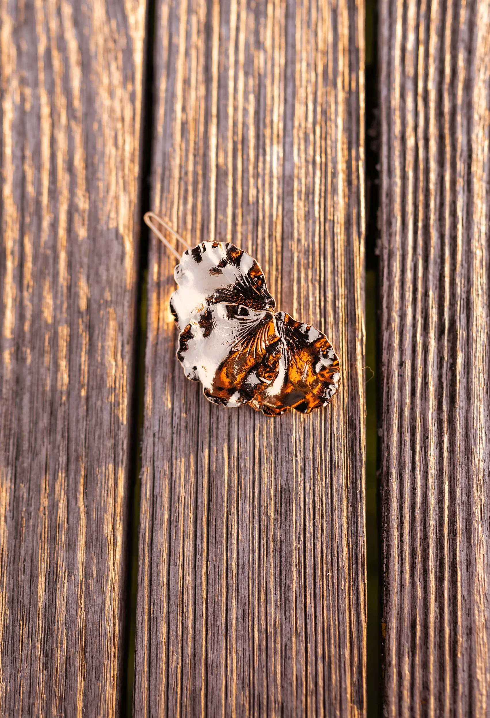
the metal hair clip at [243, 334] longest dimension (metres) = 0.07
